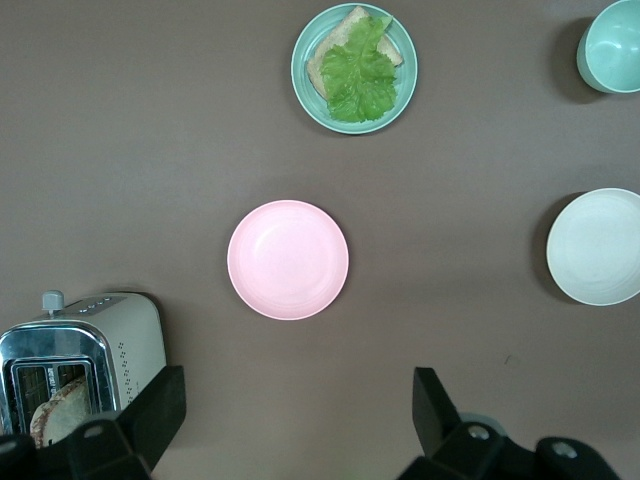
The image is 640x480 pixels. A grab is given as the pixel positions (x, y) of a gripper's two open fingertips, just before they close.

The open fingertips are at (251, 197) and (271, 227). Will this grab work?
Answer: Yes

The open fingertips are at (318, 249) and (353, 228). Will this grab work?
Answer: Yes

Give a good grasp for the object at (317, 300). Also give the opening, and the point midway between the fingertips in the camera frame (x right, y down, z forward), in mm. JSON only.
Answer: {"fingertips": [[323, 278], [345, 290]], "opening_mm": 43, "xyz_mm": [19, 69, 661]}

